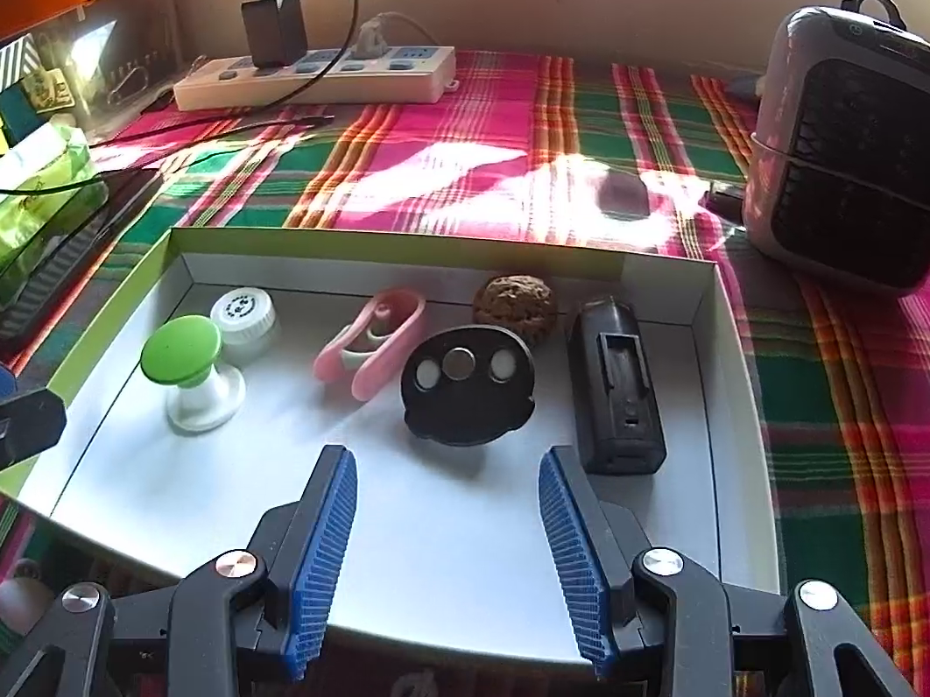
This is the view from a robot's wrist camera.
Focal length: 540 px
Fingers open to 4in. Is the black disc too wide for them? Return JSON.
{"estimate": false}
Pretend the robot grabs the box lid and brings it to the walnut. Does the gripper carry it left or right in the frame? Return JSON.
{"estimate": "left"}
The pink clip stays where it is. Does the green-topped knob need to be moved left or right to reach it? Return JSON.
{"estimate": "right"}
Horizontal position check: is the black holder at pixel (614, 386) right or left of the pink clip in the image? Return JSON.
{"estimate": "right"}
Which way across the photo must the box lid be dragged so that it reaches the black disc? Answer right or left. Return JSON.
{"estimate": "left"}
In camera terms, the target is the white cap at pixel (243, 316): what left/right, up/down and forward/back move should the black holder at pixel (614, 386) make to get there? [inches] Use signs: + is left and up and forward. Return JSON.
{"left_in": 5.3, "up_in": 0.9, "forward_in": 1.4}
